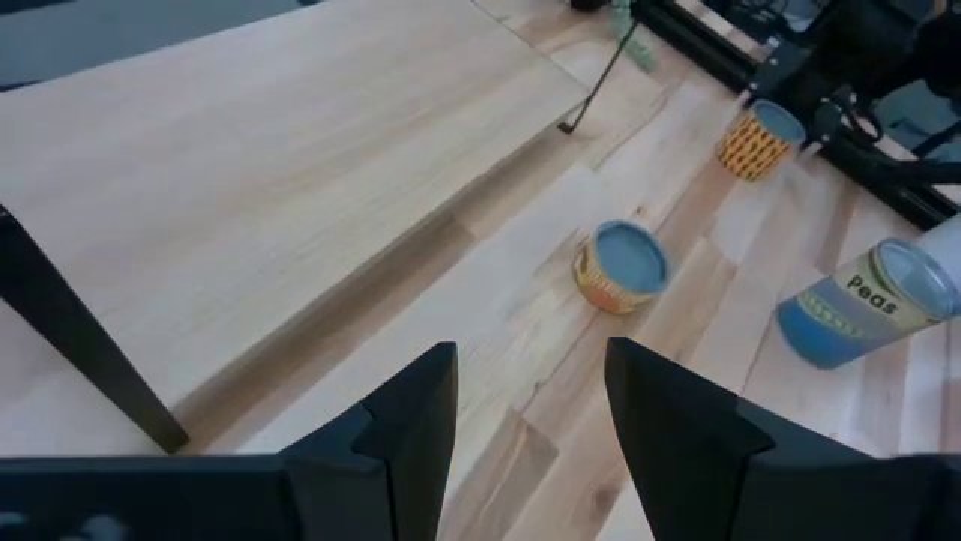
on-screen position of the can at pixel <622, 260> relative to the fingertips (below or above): above
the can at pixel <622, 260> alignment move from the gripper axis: 0.092 m right, then 0.058 m down
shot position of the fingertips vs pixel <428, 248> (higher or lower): lower
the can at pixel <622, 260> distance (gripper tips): 0.271 m
